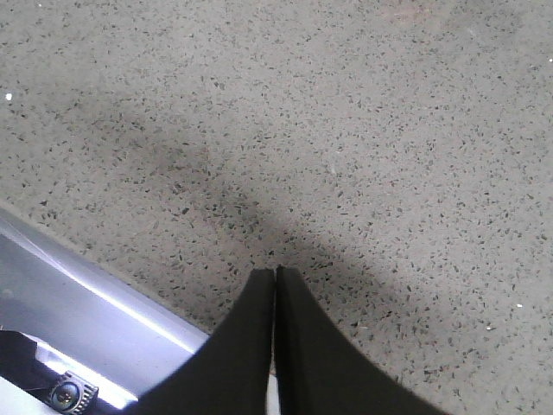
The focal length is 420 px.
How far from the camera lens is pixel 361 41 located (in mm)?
278

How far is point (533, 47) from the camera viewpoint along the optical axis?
0.972 feet

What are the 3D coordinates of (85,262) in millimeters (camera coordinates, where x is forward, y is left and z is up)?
(201, 88, -30)

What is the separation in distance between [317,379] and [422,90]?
0.790 ft

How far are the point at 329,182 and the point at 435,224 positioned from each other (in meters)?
0.06

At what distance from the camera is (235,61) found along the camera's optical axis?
0.26 metres

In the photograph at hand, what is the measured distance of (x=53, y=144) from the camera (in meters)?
0.22

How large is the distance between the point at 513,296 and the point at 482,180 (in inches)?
2.59

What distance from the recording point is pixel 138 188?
21.6 cm

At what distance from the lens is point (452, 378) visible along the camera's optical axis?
0.647 feet

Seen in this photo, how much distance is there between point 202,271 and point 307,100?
0.387 ft

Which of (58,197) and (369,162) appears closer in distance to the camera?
(58,197)

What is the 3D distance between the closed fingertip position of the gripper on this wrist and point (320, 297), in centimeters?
9.2

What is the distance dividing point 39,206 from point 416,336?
0.19 m

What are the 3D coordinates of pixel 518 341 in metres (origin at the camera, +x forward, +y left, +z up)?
(0.208, -0.119, -0.070)

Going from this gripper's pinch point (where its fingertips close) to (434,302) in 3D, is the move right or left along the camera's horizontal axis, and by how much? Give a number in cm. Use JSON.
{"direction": "right", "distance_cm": 7.6}

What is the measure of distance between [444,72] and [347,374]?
257 millimetres

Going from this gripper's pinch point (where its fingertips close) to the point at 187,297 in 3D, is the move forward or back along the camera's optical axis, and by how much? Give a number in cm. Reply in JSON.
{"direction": "forward", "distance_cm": 8.1}

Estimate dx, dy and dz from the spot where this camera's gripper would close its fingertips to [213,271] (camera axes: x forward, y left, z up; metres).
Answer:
(0.087, 0.032, -0.004)

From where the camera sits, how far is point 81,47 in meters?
0.25

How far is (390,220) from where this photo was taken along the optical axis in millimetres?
227

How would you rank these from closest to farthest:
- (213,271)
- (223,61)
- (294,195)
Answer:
(213,271), (294,195), (223,61)

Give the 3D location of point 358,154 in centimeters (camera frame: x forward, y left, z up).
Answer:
(24.1, -4.8, 2.4)

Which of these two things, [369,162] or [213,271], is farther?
[369,162]

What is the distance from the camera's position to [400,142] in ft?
0.82

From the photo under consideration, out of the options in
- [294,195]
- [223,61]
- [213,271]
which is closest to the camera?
[213,271]

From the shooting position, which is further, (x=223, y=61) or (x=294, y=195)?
(x=223, y=61)
